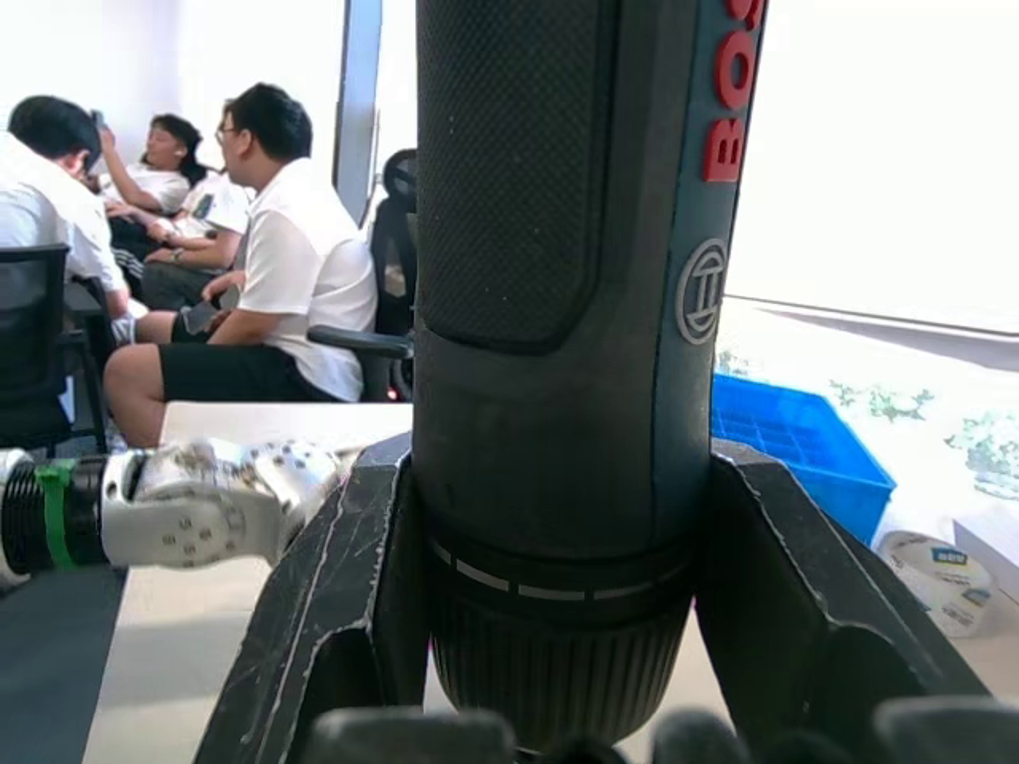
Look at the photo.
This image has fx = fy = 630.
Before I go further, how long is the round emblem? 0.011 metres.
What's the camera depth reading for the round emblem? 0.064 metres.
